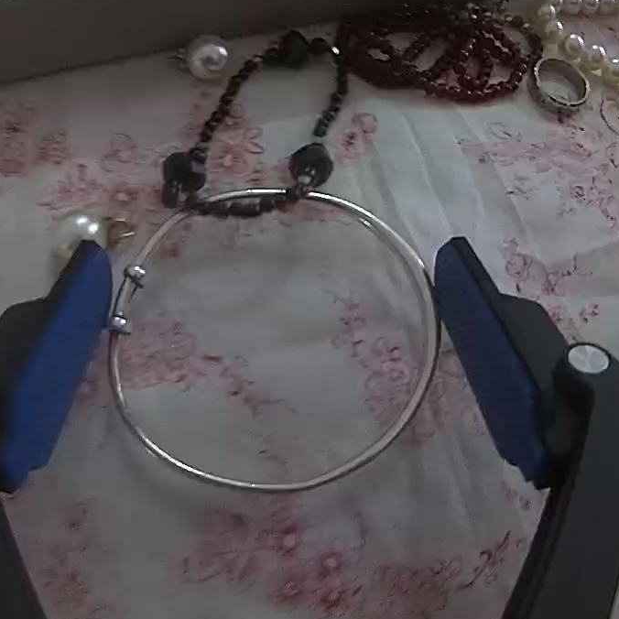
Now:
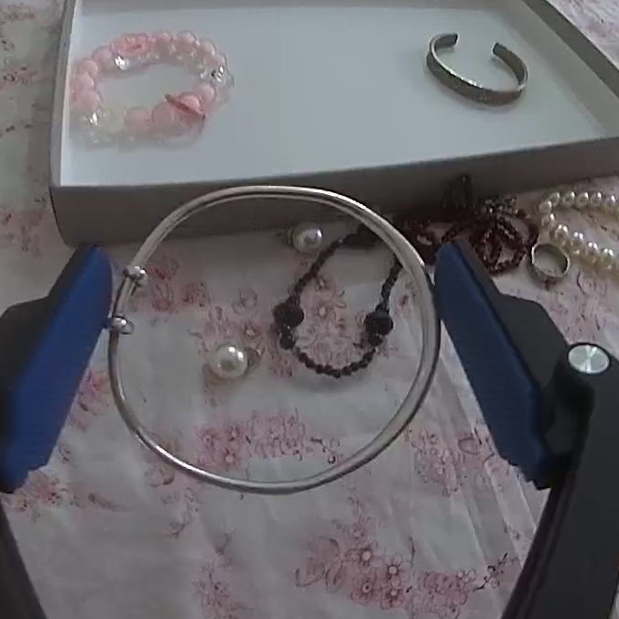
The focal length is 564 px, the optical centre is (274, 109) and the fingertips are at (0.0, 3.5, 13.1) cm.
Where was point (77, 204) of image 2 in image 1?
out of view
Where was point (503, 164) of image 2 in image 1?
out of view
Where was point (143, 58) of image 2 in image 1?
out of view
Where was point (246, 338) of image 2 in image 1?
[116, 205]
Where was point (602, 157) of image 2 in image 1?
out of view
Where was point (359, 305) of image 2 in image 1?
[282, 149]
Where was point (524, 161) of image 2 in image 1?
out of view
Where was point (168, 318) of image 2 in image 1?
[16, 184]
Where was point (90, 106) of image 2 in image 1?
out of view
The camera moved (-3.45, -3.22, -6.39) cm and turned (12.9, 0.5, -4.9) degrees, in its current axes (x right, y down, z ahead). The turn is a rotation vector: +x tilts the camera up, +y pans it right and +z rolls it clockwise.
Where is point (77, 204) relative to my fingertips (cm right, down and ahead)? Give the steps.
In image 1: out of view, so can't triangulate
Estimated depth ≈ 19.7 cm
Right of the camera ≈ -7.3 cm
Down from the camera ≈ 3.5 cm
Offset = (right, down, depth) - fingertips = (-7.3, 3.5, 19.7) - (0.0, 3.5, 13.1) = (-7.3, 0.0, 6.6) cm
Would closing now pinch that exact spot? no
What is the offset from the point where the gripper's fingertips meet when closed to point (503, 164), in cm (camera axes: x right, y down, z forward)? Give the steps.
In image 1: out of view, so can't triangulate
Estimated depth ≈ 24.0 cm
Right of the camera ≈ 10.3 cm
Down from the camera ≈ 2.5 cm
Offset = (right, down, depth) - fingertips = (10.3, 2.5, 24.0) - (0.0, 3.5, 13.1) = (10.3, -1.0, 10.9) cm
Would closing now pinch that exact spot? no
